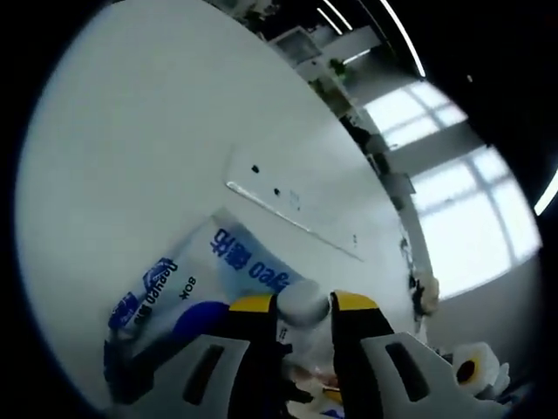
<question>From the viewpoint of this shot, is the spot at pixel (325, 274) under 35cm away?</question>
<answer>yep</answer>
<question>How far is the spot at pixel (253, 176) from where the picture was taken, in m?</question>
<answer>roughly 0.177m</answer>
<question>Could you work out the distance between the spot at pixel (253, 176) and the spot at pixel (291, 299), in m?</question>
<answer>roughly 0.121m</answer>
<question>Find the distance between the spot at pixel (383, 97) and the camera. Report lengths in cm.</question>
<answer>roughly 324.6cm</answer>
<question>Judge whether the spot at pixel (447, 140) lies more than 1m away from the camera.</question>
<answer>yep</answer>
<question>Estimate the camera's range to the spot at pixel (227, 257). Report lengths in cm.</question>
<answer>roughly 11.0cm</answer>
